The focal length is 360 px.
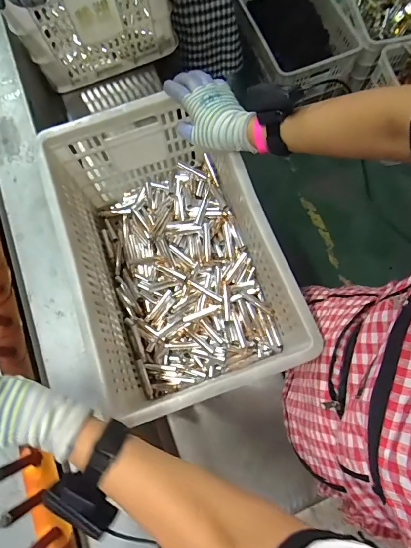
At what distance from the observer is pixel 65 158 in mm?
640

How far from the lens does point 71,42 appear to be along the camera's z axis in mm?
810

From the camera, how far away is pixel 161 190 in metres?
0.79

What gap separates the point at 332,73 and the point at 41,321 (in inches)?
58.54

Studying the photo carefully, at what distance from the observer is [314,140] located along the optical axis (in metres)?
0.45

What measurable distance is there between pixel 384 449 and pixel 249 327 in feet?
1.34

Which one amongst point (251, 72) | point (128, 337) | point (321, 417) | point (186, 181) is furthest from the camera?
point (251, 72)

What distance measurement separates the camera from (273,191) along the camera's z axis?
1564mm

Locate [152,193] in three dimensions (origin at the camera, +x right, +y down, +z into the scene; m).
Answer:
(-0.115, -0.174, 0.791)

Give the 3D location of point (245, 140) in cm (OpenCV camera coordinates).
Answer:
(5.6, -18.8, 51.0)

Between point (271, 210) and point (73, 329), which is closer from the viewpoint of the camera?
point (73, 329)

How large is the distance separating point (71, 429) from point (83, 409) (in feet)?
0.08

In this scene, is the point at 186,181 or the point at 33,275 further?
the point at 186,181

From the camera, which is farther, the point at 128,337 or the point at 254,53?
the point at 254,53

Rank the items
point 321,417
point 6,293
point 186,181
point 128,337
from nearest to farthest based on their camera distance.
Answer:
point 321,417
point 6,293
point 128,337
point 186,181

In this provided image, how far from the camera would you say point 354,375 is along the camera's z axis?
0.41 meters

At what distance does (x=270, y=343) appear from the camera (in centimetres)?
69.4

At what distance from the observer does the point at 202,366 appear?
67.8cm

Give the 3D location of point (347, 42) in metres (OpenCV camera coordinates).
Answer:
(0.582, -0.949, 1.482)

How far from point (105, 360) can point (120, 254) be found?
0.31 metres

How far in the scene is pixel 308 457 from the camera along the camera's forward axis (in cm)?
54.6

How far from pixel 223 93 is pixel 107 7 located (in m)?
0.42

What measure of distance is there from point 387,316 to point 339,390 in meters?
0.13
